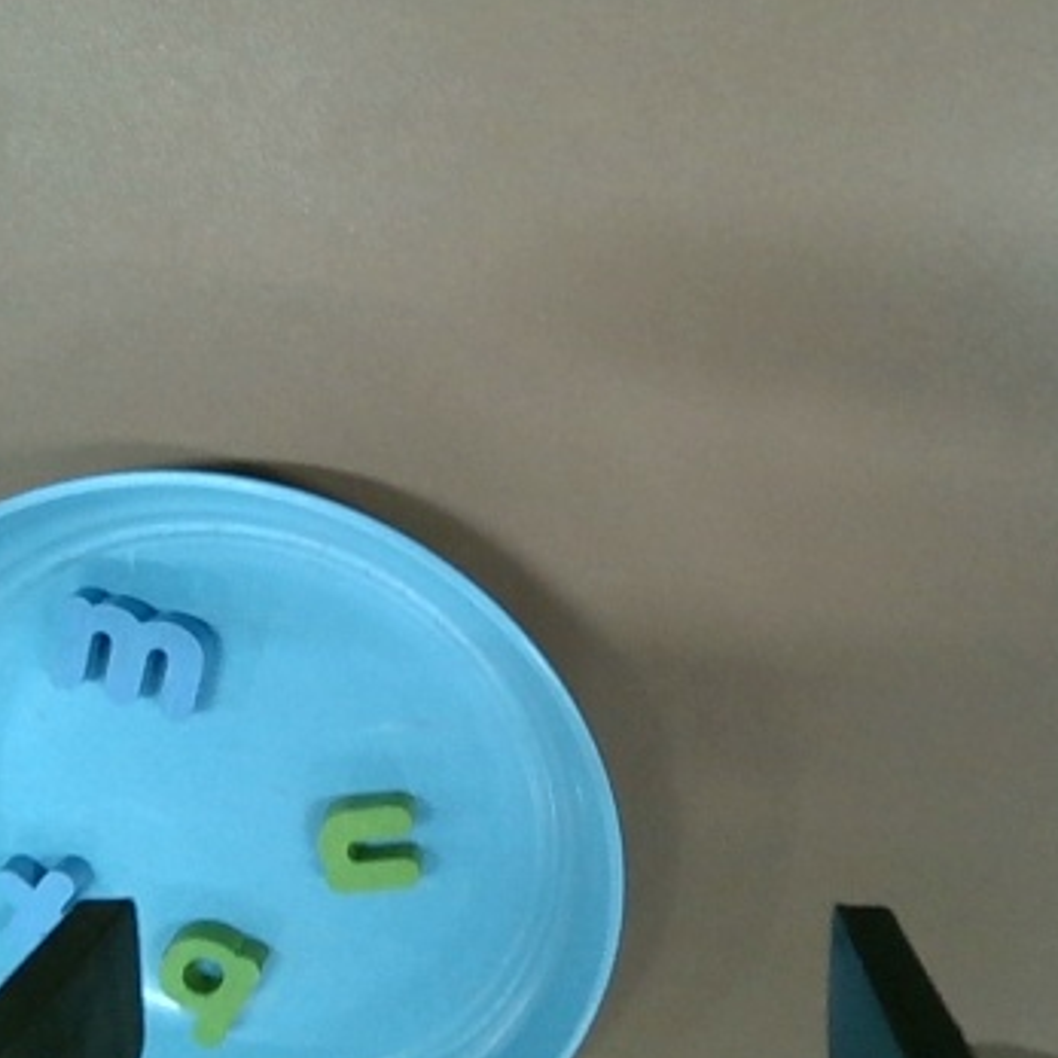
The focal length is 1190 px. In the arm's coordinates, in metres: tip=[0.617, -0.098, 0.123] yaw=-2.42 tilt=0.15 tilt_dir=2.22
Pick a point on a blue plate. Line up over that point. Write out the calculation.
Blue plate: at (199, 696)
Spot straight below the gripper: (518, 684)
Gap right in the picture ≈ -0.078 m
Gap up in the picture ≈ -0.006 m
Picture right, in the arm's axes = (cos(yaw), sin(yaw)) = (cos(-2.42), sin(-2.42)) = (-0.751, -0.661)
Picture up, in the arm's axes = (-sin(yaw), cos(yaw)) = (0.661, -0.751)
Move = gap right * picture right + gap up * picture up = -0.078 * (-0.751, -0.661) + (-0.006) * (0.661, -0.751) = (0.055, 0.056) m
New position = tip + move = (0.617, -0.098) + (0.055, 0.056) = (0.672, -0.042) m
Distance to move = sqrt(0.055^2 + 0.056^2) = 0.078 m
Already lined up (within 0.02 m)? 0.078 >= 0.02, so no
